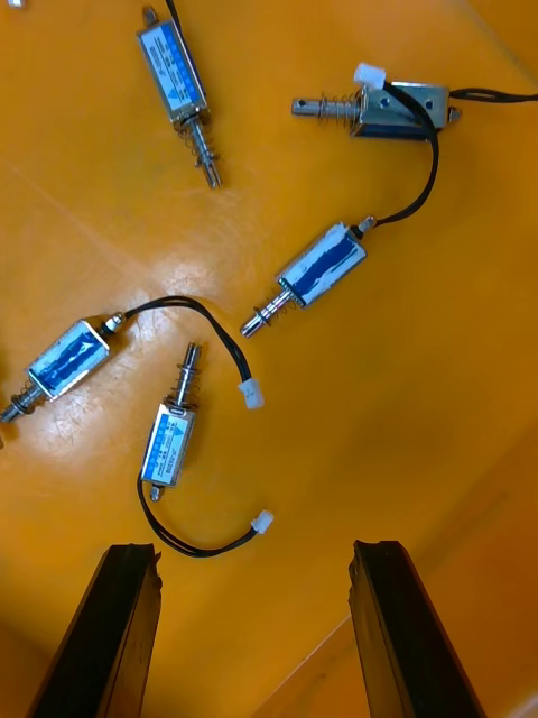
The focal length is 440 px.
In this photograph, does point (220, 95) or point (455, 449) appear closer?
point (220, 95)

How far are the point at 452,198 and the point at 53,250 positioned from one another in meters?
0.151

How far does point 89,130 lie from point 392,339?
5.40 inches

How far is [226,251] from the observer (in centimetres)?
16.5

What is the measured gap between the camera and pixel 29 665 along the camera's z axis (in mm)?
181

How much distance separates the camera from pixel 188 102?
0.469ft

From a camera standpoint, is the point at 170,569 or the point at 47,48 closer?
the point at 47,48

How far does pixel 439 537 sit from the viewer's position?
181 mm

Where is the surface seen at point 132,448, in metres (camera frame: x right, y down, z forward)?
(-0.050, 0.040, 0.175)

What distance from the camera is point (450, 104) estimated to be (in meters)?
0.160

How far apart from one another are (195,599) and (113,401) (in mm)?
92

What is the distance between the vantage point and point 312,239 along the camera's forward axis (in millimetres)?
165

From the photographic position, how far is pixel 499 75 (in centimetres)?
16.0

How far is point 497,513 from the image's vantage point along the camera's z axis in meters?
0.168

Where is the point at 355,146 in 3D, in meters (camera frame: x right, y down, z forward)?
(0.036, -0.074, 0.161)

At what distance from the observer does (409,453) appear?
0.179 metres

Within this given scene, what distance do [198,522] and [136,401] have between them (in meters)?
0.057

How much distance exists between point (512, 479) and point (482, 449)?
0.050 feet

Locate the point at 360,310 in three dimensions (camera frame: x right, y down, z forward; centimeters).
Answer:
(3.9, -1.5, 17.0)

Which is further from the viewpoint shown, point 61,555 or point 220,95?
point 61,555

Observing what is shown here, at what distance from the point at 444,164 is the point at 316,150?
0.159 feet
